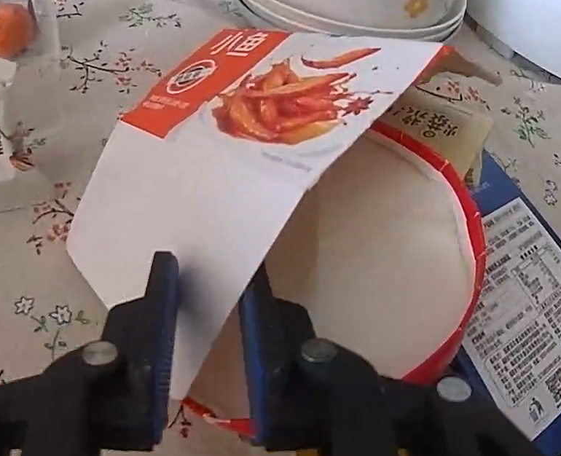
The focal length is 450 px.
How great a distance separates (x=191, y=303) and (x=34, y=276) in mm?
100

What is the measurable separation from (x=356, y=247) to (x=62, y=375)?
0.309ft

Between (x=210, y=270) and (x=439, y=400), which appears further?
(x=210, y=270)

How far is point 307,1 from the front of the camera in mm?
239

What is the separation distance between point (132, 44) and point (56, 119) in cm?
8.2

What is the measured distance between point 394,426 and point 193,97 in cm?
13.4

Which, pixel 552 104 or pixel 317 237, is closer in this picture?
pixel 317 237

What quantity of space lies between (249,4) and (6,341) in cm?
23.5

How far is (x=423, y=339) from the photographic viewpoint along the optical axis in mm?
116

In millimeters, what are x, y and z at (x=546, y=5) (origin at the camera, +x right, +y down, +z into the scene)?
(203, -148, 257)

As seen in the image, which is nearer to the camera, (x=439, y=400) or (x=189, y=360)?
(x=439, y=400)

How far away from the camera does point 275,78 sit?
0.149 metres

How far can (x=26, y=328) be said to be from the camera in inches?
6.38

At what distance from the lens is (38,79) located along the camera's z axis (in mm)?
243

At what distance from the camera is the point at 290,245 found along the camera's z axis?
5.58 inches

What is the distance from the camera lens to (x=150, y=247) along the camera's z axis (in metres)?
0.139

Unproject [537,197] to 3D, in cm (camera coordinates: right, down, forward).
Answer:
(15.3, -1.2, 23.4)

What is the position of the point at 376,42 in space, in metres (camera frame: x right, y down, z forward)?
(0.034, -0.062, 0.142)

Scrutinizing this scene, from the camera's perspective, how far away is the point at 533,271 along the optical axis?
0.178 metres

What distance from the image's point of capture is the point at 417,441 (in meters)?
0.075

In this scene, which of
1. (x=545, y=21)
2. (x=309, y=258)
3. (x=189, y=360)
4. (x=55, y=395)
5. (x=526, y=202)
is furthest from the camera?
(x=545, y=21)

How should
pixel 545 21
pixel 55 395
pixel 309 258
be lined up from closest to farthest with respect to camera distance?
pixel 55 395, pixel 309 258, pixel 545 21

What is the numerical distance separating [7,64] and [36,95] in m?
0.100
